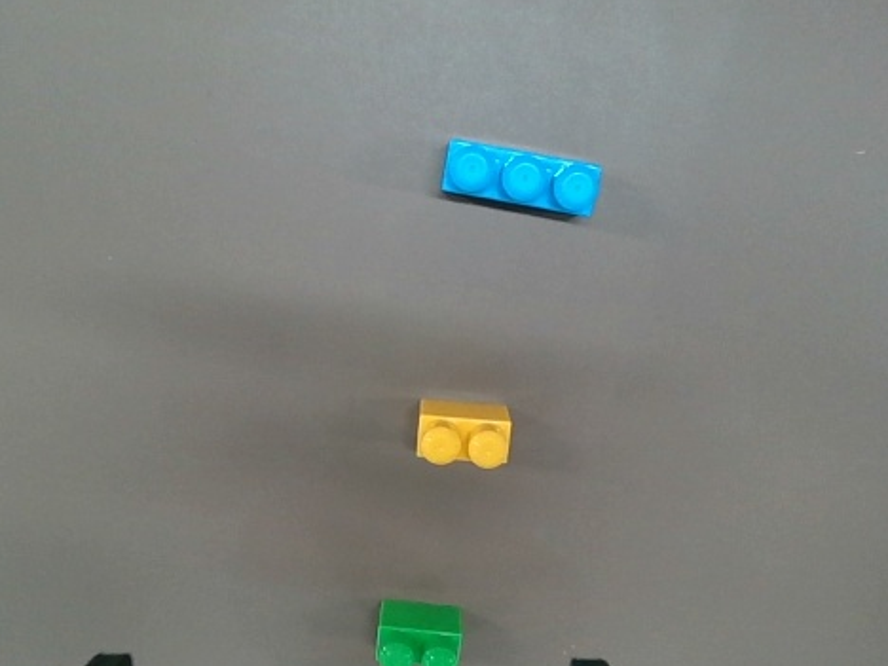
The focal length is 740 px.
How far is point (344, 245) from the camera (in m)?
0.503
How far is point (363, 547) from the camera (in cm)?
57.2
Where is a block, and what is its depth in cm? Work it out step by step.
Location: (515, 177)
Opposite edges: (444, 164), (597, 191)
Size in the image = sqrt((597 - 444)^2 + (191 - 164)^2) = 155 px
Actual size: about 9.3 cm
Depth = focal length * actual size / size in the image = 740 * 9.3 / 155 = 44.4 cm
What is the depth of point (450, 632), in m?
0.551
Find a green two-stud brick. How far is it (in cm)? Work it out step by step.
Location: (418, 632)
Opposite edges: (378, 634), (459, 644)
Size in the image = sqrt((459 - 378)^2 + (644 - 634)^2) = 82 px
Actual size: about 6.1 cm
Depth = focal length * actual size / size in the image = 740 * 6.1 / 82 = 55.0 cm
